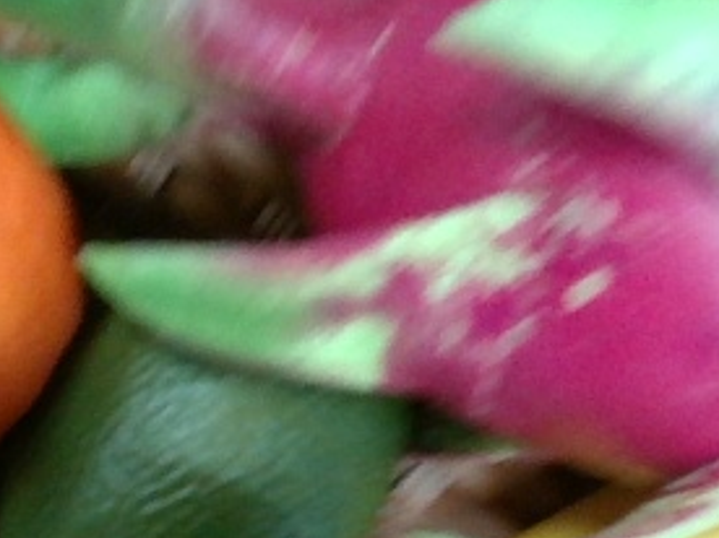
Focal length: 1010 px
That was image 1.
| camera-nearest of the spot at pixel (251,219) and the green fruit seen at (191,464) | The green fruit seen at (191,464). |
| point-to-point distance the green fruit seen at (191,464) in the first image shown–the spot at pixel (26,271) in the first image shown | 4 centimetres. |
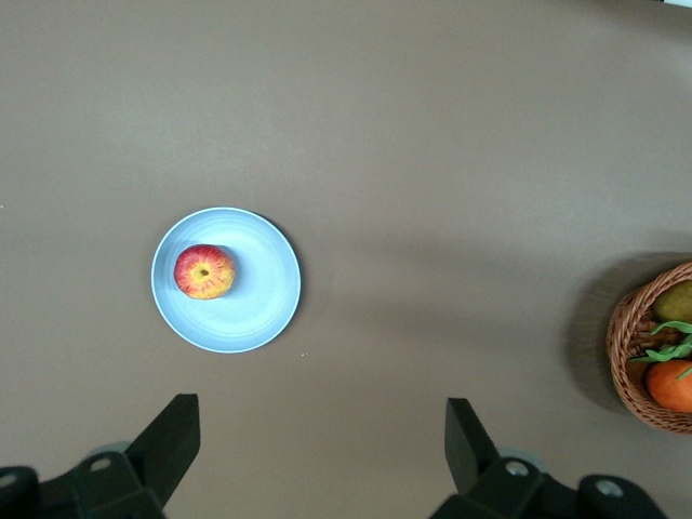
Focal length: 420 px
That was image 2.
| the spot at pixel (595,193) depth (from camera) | 58 centimetres. |
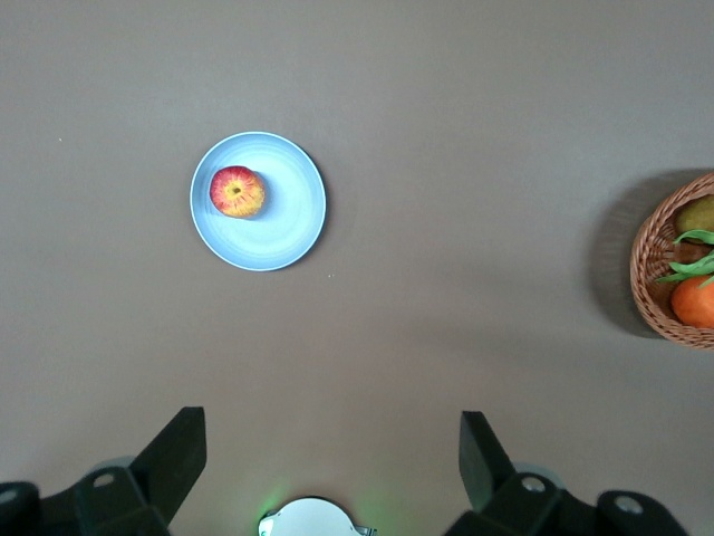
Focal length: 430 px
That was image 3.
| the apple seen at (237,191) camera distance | 58 centimetres. |
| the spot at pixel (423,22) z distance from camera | 59 centimetres. |
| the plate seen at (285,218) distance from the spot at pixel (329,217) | 7 centimetres. |
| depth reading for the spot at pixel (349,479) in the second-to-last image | 64 centimetres. |
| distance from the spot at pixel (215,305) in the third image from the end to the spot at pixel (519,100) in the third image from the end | 5 centimetres. |
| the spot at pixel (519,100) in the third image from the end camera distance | 13 centimetres. |
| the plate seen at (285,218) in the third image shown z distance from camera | 64 centimetres. |
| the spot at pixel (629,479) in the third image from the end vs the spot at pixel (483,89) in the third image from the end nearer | The spot at pixel (483,89) in the third image from the end. |
